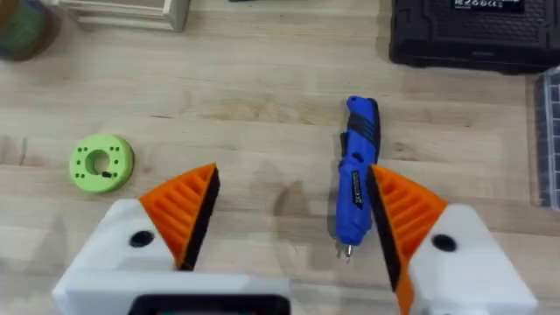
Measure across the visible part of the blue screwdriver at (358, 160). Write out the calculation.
Actual size ~ 20.1 cm
Edges: (354, 246), (362, 98)
Apparent size = sqrt((362 - 354)**2 + (246 - 98)**2) = 148 px
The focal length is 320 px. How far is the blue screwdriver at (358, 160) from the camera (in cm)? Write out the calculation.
Depth = focal length * actual size / apparent size = 320 * 20.1 / 148 = 43.5 cm
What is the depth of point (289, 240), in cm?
45.2
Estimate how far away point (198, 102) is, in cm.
49.7
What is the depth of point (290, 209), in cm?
45.9
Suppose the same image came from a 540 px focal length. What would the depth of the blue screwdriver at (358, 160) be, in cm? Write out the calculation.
Depth = focal length * actual size / apparent size = 540 * 20.1 / 148 = 73.3 cm
